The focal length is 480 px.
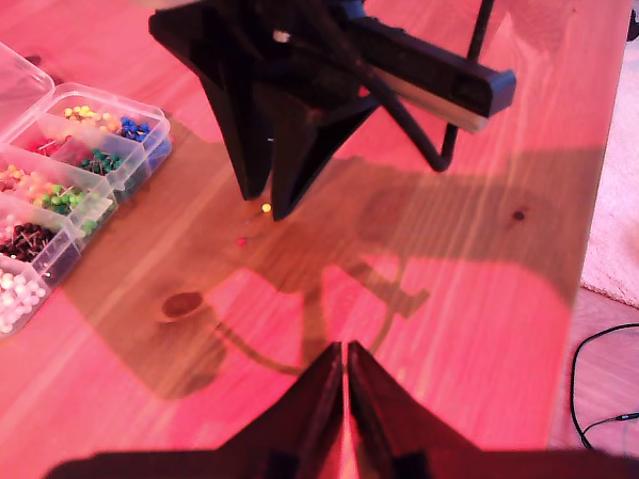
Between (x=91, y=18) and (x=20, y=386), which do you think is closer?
(x=20, y=386)

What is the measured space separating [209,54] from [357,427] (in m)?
0.143

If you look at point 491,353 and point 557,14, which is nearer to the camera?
point 491,353

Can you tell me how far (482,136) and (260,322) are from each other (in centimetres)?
16.9

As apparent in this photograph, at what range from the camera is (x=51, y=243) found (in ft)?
0.633

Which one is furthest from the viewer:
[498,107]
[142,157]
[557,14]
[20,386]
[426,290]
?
[557,14]

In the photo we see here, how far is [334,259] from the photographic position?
8.60 inches

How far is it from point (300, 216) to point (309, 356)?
73mm

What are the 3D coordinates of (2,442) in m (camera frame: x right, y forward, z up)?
(-0.108, 0.166, -0.069)

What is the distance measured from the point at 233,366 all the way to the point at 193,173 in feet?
0.350

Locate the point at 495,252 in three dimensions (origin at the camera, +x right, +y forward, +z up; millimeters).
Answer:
(83, 226, -6)

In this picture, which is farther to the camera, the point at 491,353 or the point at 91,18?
the point at 91,18

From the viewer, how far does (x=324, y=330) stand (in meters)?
0.197

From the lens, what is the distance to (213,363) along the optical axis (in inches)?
7.33

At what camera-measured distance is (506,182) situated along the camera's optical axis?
254 mm

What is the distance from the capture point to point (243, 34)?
6.70 inches

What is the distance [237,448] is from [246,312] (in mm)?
124

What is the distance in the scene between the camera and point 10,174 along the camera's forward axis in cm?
22.9

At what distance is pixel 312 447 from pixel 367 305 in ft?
0.414

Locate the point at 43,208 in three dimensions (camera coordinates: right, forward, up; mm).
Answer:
(-121, 215, 13)

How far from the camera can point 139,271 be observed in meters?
0.210

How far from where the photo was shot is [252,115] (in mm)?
210

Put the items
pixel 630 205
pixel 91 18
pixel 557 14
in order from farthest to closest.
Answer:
1. pixel 630 205
2. pixel 557 14
3. pixel 91 18
